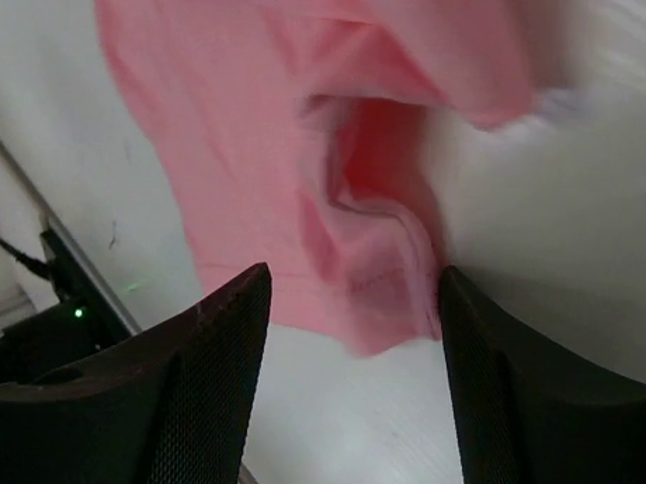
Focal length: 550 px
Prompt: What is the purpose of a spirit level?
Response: A spirit level is used to check whether a surface is perfectly horizontal or vertical.

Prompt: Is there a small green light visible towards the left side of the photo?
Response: Yes, there is.

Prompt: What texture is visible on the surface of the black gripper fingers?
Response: The black gripper fingers have a fine, grid-like texture.

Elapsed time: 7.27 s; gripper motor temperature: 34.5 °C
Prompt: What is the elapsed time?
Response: The elapsed time is 7.27 s.

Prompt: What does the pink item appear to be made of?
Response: Soft woven fabric.

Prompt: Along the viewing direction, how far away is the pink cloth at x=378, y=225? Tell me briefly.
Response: Depth: 14.6 cm.

